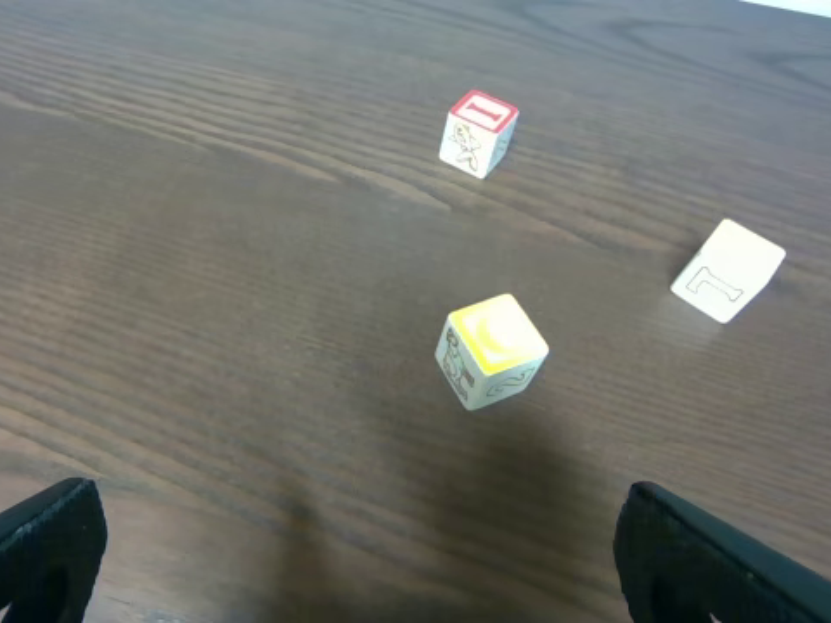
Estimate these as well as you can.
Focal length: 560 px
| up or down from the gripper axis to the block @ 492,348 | down |
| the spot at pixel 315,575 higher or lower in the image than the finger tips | lower |
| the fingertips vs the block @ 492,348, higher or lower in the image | lower |
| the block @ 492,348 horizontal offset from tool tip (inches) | right: 2.0 |
